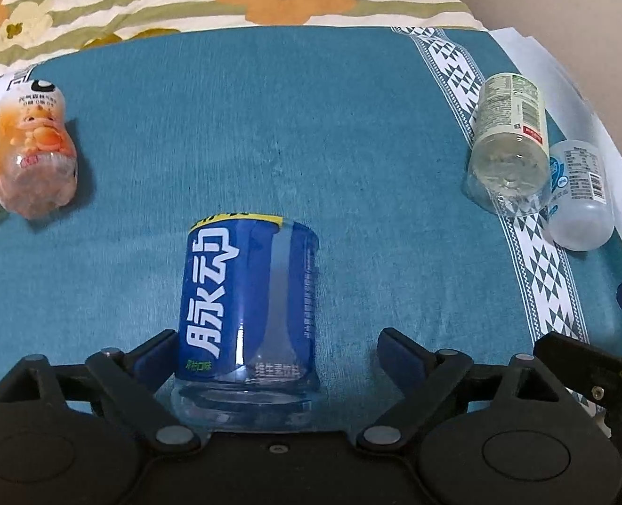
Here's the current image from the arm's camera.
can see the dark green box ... no
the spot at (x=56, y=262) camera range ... 17.8 centimeters
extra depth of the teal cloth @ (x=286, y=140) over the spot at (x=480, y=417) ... 16.9 centimeters
